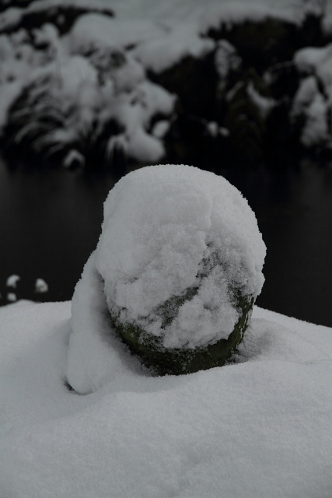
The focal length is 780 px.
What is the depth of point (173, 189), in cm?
118.7
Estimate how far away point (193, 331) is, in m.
1.17
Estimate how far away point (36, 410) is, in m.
1.18
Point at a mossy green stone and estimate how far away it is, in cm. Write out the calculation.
Location: (183, 355)
Endpoints: (134, 353), (242, 336)
Apparent span = sqrt((242 - 134)^2 + (353 - 336)^2) = 109 px
Actual span: about 17.0 cm
Depth = focal length * actual span / apparent span = 780 * 17.0 / 109 = 121.7 cm
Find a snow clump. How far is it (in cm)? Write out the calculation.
Location: (172, 271)
Endpoints: (92, 387), (212, 174)
Apparent span = sqrt((212 - 92)^2 + (387 - 174)^2) = 244 px
Actual span: about 37.1 cm
Depth = focal length * actual span / apparent span = 780 * 37.1 / 244 = 118.6 cm
